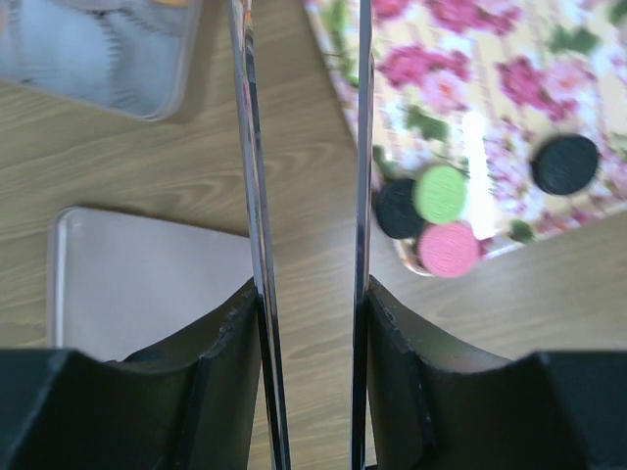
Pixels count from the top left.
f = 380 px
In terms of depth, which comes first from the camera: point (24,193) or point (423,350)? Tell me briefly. point (423,350)
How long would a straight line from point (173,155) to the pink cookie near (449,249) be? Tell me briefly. That's roughly 230 millimetres.
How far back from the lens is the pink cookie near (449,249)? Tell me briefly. The pink cookie near (449,249) sits about 297 millimetres away.
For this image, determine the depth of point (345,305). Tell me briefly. Looks like 332 millimetres.
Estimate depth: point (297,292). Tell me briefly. Close to 330 millimetres.
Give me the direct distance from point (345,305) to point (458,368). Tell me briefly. I get 272 millimetres.
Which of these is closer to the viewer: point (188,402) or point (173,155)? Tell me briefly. Point (188,402) is closest.
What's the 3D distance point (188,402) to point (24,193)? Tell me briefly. It's about 343 millimetres.
